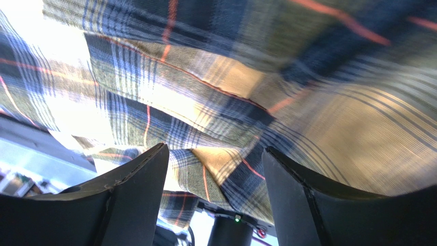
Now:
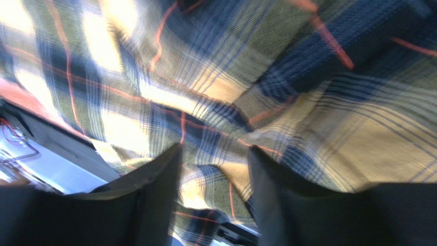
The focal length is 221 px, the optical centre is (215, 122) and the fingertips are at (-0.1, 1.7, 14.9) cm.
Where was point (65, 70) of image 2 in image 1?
out of view
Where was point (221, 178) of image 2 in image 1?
[194, 162]
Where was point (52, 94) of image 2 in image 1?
out of view
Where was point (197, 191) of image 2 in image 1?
[171, 175]
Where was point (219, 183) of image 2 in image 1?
[192, 167]
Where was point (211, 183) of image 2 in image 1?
[184, 167]
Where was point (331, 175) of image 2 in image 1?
[314, 157]
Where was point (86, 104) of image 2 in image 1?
[25, 92]
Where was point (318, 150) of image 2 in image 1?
[301, 132]
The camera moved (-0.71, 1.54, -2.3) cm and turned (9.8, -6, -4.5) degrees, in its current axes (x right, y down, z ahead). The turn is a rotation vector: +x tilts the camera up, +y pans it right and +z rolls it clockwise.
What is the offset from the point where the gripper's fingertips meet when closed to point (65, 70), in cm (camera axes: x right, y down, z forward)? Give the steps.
Same point in image 1: out of view, so can't triangulate
Depth ≈ 22.8 cm
Right of the camera ≈ -15.7 cm
Down from the camera ≈ -5.4 cm
From the fingertips = (right, down, depth) - fingertips = (-15.7, -5.4, 22.8) - (-0.1, 1.7, 14.9) = (-15.6, -7.1, 7.9) cm
Between the fingers? no
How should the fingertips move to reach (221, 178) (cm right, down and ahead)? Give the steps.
Same point in image 1: (194, 162)
Lens distortion: small
Corrected for the turn = (194, 162) rotated by (-9.8, 6, 4.5) degrees = (212, 201)
Parallax in y = 201 - 178 = 23 px
Pixels from centre = 201 - 122 = 79 px
Depth = (focal length * move down - pixels from centre * move ahead) / parallax = (221 * 1.54 - 79 * (-2.3)) / 23 = (340.34 - (-181.7)) / 23 = 522.04 / 23 = 22.7 cm
Right of the camera = (x - centre x) * depth / focal length = (221 - 215) * 22.7 / 221 = 0.6 cm
Down from the camera = (y - centre y) * depth / focal length = (178 - 122) * 22.7 / 221 = 5.8 cm
From the fingertips = (right, down, depth) - fingertips = (0.6, 5.8, 22.7) - (-0.1, 1.7, 14.9) = (0.7, 4.1, 7.8) cm
Between the fingers? no
